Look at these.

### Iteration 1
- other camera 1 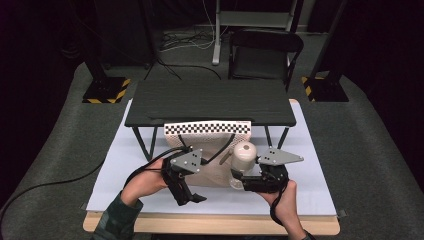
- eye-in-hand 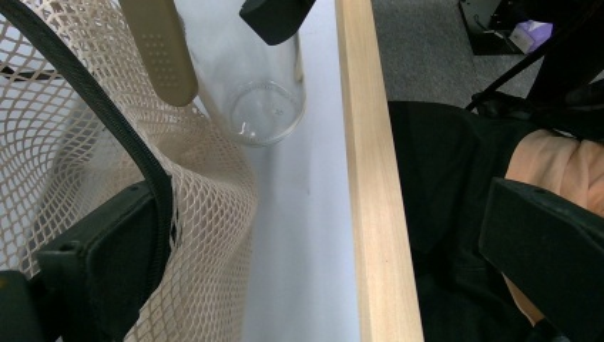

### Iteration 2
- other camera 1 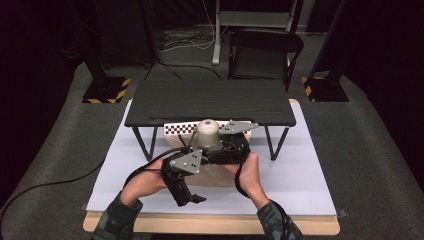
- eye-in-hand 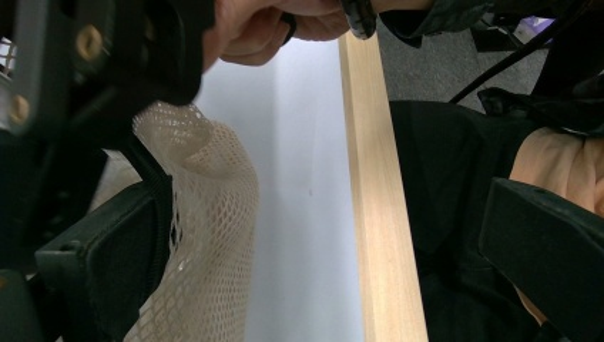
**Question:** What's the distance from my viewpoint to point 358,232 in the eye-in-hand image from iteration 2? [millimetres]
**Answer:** Approximately 281 mm.

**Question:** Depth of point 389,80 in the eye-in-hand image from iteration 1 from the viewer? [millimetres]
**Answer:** Approximately 1087 mm.

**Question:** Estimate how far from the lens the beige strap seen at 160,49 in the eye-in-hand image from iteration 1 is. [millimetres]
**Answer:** Approximately 92 mm.

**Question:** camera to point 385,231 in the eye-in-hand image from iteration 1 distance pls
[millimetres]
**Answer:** Approximately 279 mm.

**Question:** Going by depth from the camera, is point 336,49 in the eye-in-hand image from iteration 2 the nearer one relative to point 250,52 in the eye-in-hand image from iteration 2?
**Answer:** No.

